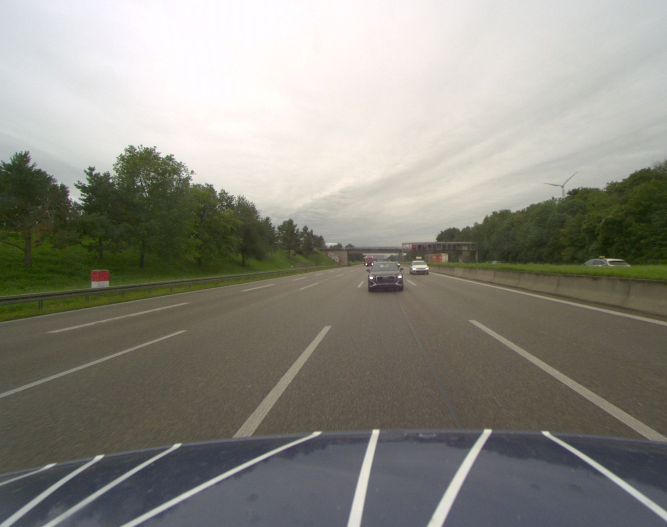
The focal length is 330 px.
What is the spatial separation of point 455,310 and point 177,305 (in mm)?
11933

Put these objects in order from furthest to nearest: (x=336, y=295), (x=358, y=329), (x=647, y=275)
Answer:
1. (x=336, y=295)
2. (x=647, y=275)
3. (x=358, y=329)

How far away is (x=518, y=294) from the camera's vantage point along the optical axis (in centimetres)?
1296

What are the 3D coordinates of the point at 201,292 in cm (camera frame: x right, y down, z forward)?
(-806, 186, 2217)

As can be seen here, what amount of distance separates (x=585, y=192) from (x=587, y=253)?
28.7m

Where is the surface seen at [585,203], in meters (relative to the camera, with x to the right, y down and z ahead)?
(51.56, -12.28, 61.12)

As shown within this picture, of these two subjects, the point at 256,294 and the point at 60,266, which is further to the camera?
the point at 60,266

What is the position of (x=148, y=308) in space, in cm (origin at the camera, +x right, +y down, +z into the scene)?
(-767, 191, 1530)

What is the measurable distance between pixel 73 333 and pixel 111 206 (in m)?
31.9

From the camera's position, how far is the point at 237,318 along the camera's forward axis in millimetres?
11021

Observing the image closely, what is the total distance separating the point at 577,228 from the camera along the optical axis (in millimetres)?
55518

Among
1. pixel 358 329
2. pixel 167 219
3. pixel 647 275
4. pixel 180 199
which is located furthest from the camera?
pixel 167 219

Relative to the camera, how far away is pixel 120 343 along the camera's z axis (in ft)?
27.3

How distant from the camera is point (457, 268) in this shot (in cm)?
2749

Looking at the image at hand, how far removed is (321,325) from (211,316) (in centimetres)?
461

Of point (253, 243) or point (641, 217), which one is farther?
point (253, 243)

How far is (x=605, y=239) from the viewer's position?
4837 centimetres

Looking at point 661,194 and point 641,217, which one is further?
point 641,217

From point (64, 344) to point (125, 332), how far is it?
1.37 metres

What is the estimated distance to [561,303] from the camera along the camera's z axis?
10.5 metres

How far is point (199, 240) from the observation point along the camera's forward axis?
133ft

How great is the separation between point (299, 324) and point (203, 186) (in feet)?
149

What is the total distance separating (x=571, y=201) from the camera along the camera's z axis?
63.0m
